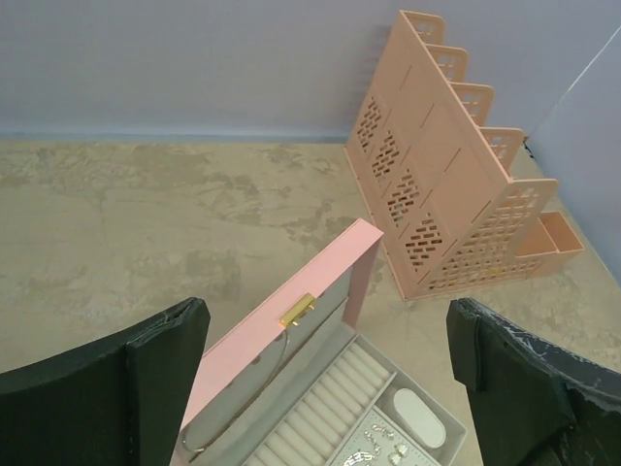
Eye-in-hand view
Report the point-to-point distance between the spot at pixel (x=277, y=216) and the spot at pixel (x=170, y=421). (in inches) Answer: Approx. 21.8 inches.
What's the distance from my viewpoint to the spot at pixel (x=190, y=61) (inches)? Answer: Approx. 24.4 inches.
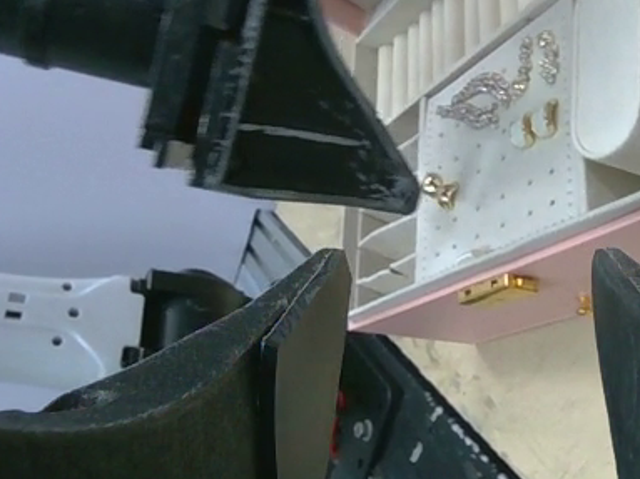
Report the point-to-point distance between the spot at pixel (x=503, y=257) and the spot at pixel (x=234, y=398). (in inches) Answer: Approx. 7.5 inches.
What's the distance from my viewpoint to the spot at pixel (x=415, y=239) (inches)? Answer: Approx. 13.4 inches.
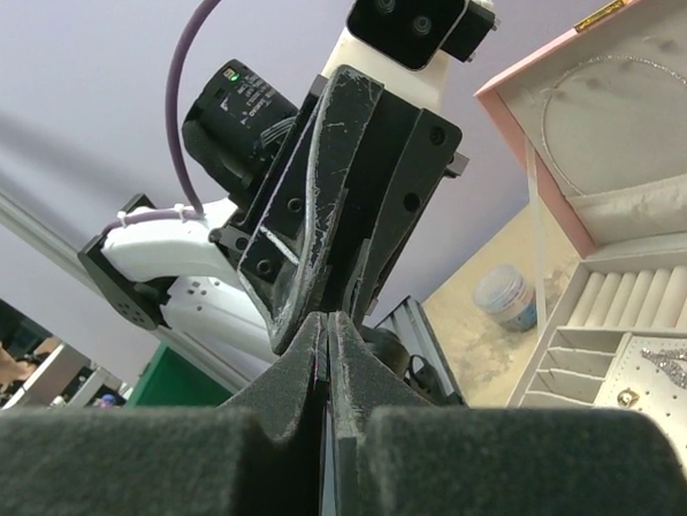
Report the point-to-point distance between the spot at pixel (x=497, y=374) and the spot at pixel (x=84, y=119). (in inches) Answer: Approx. 25.2 inches.
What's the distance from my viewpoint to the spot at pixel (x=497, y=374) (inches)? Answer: Approx. 21.2 inches.
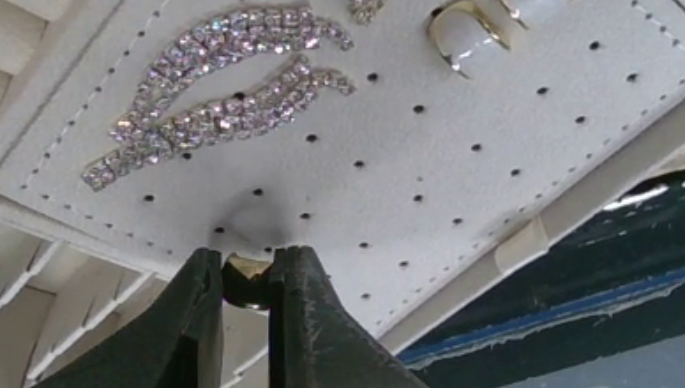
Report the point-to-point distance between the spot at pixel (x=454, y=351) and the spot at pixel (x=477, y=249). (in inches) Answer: Approx. 7.3 inches.
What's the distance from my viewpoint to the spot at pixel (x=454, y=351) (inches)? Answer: Approx. 13.6 inches.
